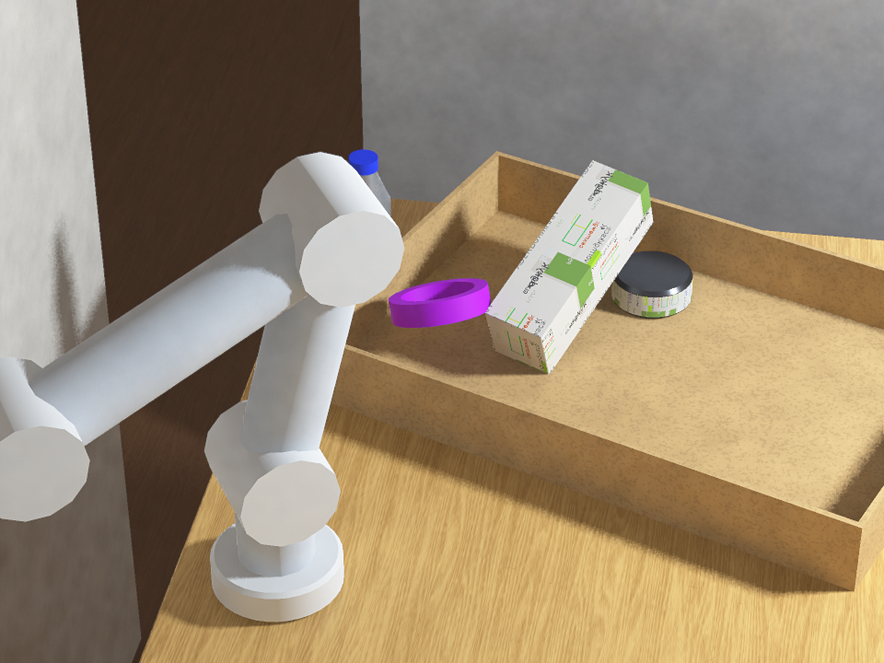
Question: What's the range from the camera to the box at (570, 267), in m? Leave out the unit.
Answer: 2.48

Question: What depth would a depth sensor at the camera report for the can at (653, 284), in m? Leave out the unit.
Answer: 2.56

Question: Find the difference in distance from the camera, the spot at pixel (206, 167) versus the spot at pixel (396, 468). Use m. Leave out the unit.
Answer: 1.85

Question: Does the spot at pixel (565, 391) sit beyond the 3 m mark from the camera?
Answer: no

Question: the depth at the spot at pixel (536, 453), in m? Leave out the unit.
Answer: 2.35

